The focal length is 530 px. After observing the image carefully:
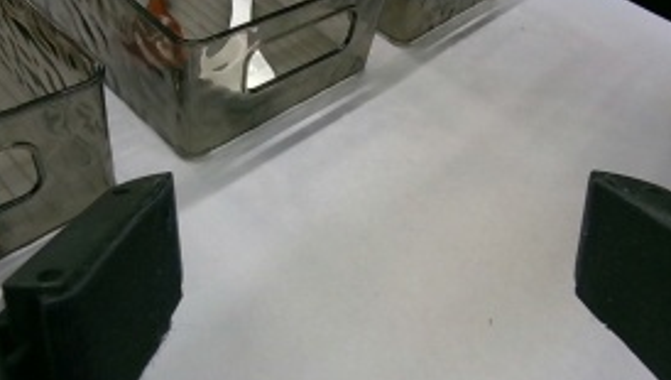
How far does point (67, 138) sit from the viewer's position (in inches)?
8.23

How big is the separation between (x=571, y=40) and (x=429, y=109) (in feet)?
0.60

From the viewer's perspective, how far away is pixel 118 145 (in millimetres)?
281

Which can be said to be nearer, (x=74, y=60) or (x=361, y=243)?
(x=74, y=60)

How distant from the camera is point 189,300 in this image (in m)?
0.23

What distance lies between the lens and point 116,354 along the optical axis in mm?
73

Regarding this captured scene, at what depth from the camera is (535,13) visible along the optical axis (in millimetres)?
465

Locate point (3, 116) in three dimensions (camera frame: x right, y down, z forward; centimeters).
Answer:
(-11.4, -2.5, 18.1)

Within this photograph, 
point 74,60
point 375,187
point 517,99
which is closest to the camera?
point 74,60

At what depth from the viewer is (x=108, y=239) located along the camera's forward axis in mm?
73

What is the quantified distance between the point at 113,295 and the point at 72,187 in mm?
178

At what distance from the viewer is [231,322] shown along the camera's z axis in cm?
23.1

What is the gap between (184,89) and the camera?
244 millimetres

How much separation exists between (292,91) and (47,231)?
147 mm

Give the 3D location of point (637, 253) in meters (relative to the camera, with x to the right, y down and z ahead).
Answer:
(0.047, 0.010, 0.082)

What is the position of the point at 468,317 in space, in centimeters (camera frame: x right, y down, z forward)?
(6.3, 6.0, 25.5)

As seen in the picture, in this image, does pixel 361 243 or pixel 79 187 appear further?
pixel 361 243

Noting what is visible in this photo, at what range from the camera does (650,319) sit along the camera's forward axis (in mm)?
81

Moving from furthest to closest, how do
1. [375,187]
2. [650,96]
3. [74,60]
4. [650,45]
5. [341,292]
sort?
1. [650,45]
2. [650,96]
3. [375,187]
4. [341,292]
5. [74,60]

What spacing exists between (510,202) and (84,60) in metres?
0.23

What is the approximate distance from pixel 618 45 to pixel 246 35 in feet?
1.19

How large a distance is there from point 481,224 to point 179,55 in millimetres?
180

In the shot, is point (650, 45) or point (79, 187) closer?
point (79, 187)
